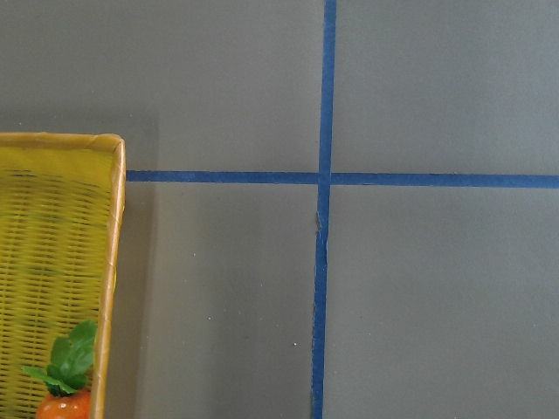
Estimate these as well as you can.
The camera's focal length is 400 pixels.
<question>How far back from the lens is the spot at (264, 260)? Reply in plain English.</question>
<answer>The depth is 34.9 centimetres.</answer>
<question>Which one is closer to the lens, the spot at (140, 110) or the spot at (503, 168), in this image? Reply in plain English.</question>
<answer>I'd say the spot at (503, 168).</answer>
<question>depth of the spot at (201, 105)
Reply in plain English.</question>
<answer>Looks like 36.4 centimetres.</answer>
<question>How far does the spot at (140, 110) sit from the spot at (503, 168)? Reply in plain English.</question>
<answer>~31.7 centimetres</answer>
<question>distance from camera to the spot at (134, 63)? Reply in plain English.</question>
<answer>The spot at (134, 63) sits about 37.7 centimetres away.</answer>
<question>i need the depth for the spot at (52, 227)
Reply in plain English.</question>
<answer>Close to 37.3 centimetres.</answer>
